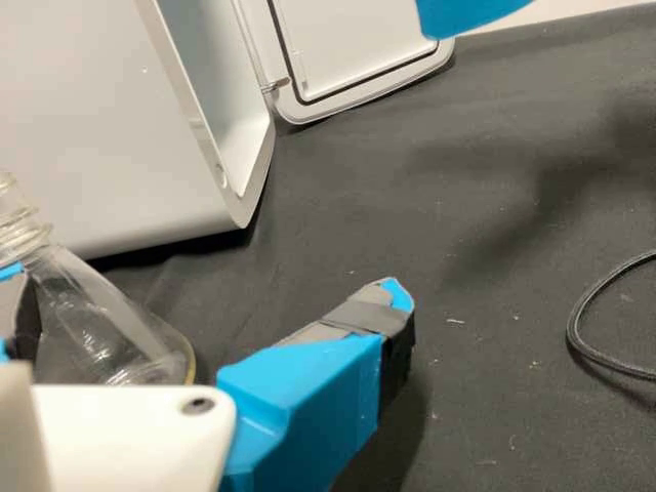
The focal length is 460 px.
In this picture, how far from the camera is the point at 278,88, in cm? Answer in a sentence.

The range from the camera to the point at 278,88 is 54.0 centimeters.

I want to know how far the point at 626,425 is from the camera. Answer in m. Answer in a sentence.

The point at 626,425 lies at roughly 0.181 meters from the camera.

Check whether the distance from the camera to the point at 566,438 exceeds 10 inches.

No.

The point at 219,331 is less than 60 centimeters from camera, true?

Yes.

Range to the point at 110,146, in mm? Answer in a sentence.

Looking through the camera, the point at 110,146 is about 313 millimeters away.

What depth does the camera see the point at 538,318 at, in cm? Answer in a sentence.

The point at 538,318 has a depth from the camera of 23.6 centimeters.

